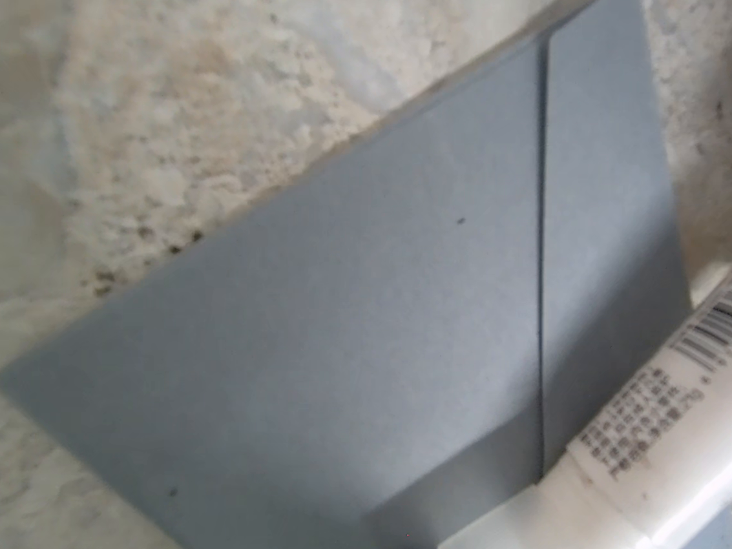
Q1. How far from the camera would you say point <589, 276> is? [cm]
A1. 8.2 cm

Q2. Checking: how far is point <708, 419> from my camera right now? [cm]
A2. 6.7 cm

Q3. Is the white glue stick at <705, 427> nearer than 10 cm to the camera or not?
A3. yes

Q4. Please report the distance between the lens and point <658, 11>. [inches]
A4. 3.0 in

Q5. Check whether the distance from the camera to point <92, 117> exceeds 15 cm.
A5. no

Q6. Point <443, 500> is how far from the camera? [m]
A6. 0.085 m

